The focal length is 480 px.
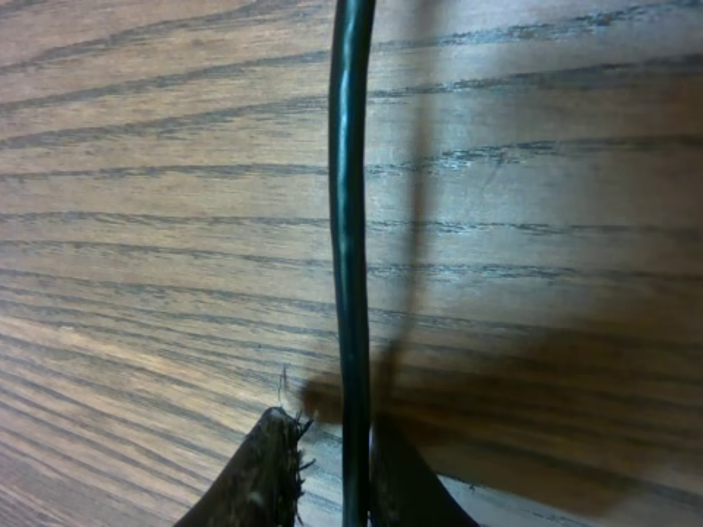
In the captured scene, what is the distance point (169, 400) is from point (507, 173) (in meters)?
0.097

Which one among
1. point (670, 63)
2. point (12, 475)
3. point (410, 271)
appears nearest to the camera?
point (670, 63)

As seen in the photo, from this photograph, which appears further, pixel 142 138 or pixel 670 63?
pixel 142 138

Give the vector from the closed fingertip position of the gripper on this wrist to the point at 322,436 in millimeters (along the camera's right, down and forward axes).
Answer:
(-4, 4, 9)

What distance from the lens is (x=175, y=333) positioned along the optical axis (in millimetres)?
113

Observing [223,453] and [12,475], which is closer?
[223,453]

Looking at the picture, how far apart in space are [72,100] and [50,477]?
120mm

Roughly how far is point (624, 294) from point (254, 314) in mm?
70

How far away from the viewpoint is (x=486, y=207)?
0.258 ft

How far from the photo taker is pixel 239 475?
6.6cm

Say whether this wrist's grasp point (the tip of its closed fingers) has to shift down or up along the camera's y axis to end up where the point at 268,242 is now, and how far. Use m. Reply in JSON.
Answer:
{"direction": "up", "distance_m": 0.039}

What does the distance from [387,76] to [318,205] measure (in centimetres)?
2.6

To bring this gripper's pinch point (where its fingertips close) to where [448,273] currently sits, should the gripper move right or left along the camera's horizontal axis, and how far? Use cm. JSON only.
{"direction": "right", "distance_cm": 2.0}

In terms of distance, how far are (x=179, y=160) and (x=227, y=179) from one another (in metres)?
0.013

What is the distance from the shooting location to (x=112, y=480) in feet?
0.453

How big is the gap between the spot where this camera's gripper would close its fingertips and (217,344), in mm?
35

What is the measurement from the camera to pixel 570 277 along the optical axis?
0.077 m

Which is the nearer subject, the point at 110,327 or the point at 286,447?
the point at 286,447

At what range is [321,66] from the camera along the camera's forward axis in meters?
0.083

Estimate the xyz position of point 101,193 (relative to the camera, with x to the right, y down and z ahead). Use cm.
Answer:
(-5.9, -1.6, 11.1)

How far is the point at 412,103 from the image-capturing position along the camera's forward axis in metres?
0.079

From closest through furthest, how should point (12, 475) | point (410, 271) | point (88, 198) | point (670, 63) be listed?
point (670, 63)
point (410, 271)
point (88, 198)
point (12, 475)

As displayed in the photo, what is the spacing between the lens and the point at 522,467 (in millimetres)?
88

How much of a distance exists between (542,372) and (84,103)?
0.111 m

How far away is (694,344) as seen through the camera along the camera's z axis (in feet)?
0.237

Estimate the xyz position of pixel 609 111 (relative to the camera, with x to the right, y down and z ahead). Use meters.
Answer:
(0.037, -0.022, 0.069)

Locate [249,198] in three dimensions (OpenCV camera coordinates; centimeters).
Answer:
(-2.1, -1.3, 9.6)
